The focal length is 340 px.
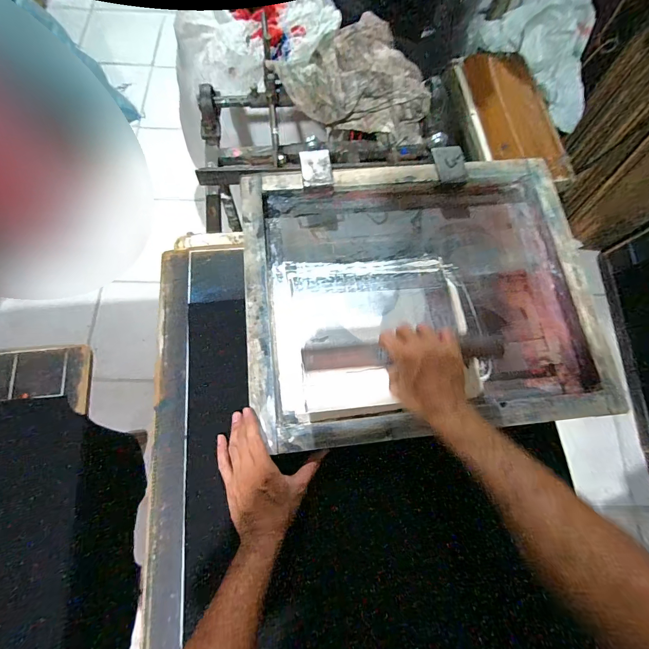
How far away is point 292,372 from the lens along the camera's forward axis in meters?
0.53

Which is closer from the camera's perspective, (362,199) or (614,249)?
(362,199)

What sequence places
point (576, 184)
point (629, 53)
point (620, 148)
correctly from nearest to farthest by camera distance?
point (629, 53) < point (620, 148) < point (576, 184)

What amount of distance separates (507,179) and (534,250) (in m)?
0.14

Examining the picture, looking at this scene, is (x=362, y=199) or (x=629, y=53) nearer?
(x=362, y=199)

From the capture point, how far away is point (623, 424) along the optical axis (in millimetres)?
1269

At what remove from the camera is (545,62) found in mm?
1110

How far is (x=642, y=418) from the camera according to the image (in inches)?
49.19

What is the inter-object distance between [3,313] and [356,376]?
5.155 ft

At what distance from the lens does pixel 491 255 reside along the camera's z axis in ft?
2.00

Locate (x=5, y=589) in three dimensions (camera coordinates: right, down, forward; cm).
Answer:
(-64.2, 53.4, 67.4)

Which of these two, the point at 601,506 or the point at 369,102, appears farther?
the point at 601,506

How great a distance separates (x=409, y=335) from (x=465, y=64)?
100.4 cm

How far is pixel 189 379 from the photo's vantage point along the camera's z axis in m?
0.52

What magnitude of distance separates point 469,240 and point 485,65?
73.3 cm

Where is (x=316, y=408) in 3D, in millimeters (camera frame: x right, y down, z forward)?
(-14, 131, 520)

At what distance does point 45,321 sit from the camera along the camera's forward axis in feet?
4.50

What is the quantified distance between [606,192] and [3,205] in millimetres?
2338

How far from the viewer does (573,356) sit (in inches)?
22.20

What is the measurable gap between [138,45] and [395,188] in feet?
6.47

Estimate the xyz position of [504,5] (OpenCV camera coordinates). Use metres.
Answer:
(0.610, -1.080, 1.145)

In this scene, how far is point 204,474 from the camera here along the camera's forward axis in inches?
19.32

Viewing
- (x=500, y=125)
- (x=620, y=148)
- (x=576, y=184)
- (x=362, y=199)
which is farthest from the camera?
(x=576, y=184)
